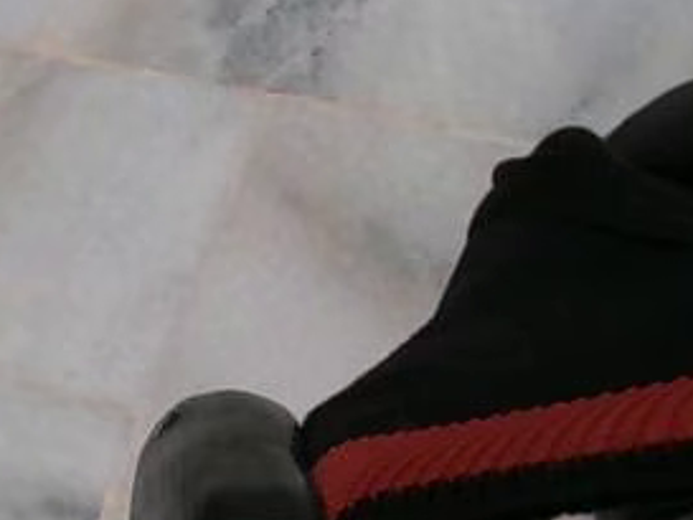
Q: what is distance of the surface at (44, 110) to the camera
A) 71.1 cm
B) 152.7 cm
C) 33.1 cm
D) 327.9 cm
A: A)
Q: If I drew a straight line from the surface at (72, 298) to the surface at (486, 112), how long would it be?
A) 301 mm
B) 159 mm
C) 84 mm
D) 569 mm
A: A)
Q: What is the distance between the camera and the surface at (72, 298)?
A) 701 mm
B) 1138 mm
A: A)
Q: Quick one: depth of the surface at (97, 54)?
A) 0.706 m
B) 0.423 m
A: A)
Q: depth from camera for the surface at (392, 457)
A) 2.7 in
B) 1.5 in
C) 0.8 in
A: A)
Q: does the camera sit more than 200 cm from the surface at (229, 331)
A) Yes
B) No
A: B)
